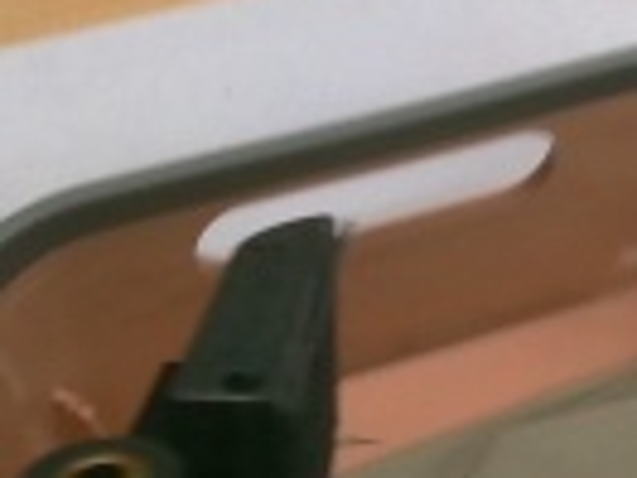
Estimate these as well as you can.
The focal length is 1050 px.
* **nearer of the spot at column 465, row 470 and the spot at column 499, row 60:** the spot at column 465, row 470
* **3D dist the spot at column 238, row 441 to the spot at column 311, row 171:** 15 centimetres
* **the spot at column 89, row 253 z distance from camera:** 22 centimetres
